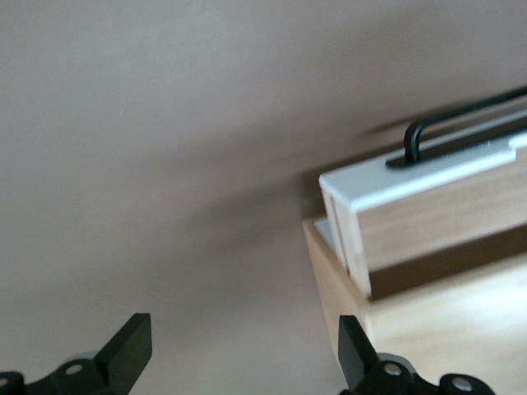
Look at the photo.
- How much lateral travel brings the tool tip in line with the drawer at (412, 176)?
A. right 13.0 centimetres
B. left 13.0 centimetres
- A
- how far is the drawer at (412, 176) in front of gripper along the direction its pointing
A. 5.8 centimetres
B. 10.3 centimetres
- B
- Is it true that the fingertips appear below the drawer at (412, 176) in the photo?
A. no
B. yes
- B
